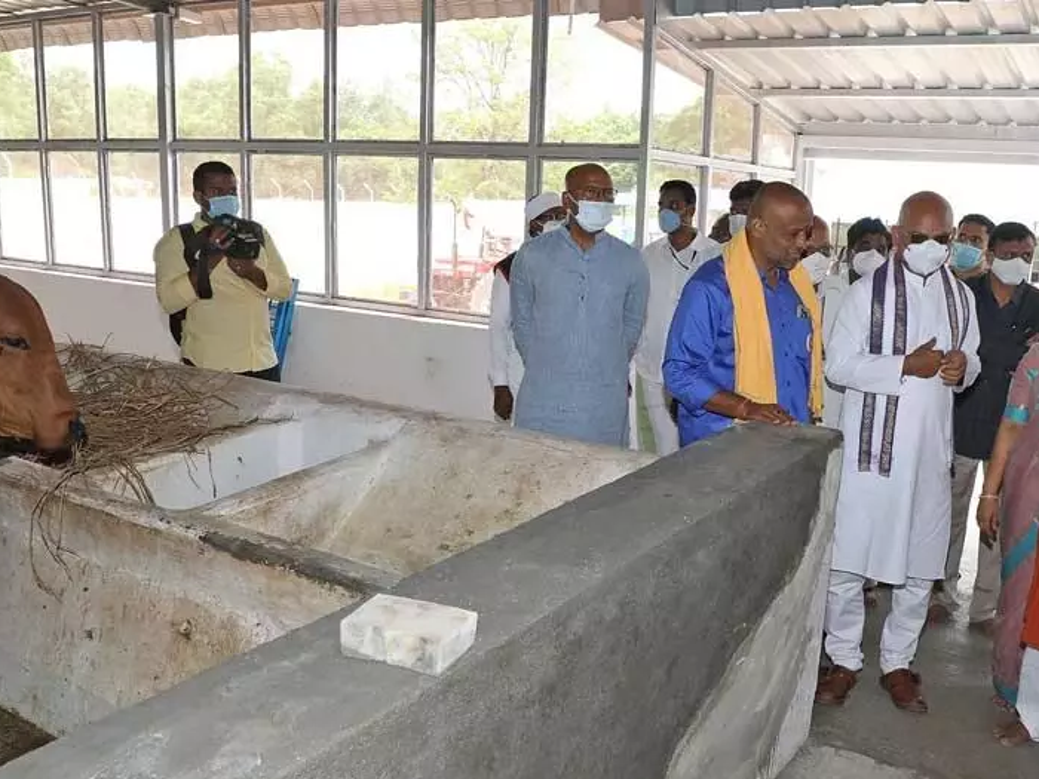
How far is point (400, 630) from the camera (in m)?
1.409
